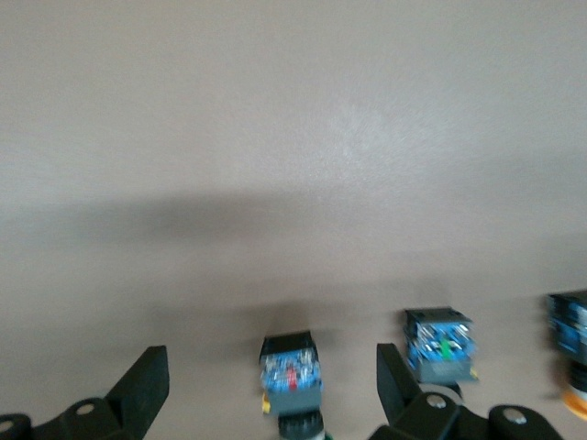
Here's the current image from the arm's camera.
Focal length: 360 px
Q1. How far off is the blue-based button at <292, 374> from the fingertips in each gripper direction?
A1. Right 0.4 in, down 1.4 in, forward 1.6 in.

